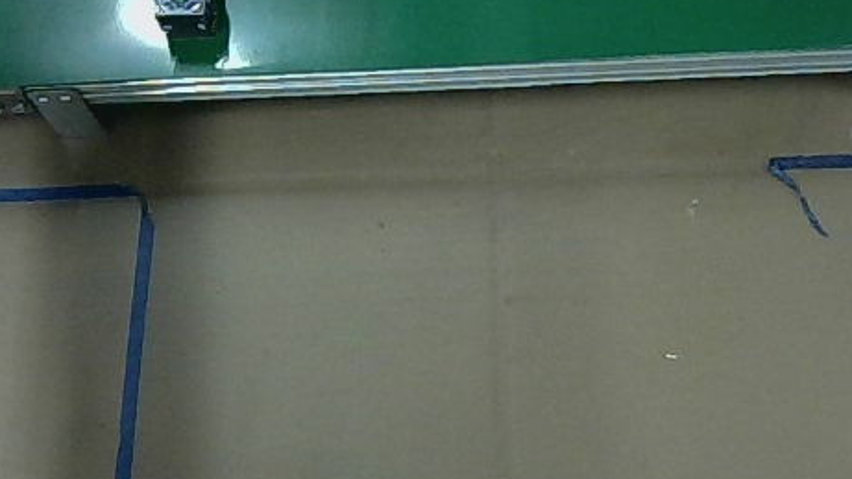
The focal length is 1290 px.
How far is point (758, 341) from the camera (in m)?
0.830
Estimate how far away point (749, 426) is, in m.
0.802
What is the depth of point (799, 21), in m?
0.840
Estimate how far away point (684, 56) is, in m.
0.840
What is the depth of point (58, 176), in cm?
90.6
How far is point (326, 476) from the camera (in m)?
0.806
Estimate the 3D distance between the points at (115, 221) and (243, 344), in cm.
13.3
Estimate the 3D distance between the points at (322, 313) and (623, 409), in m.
0.207
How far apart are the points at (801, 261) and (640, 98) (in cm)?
15.7
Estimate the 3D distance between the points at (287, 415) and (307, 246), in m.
0.115
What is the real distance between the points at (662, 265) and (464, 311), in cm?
13.5
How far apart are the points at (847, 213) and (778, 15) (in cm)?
14.0
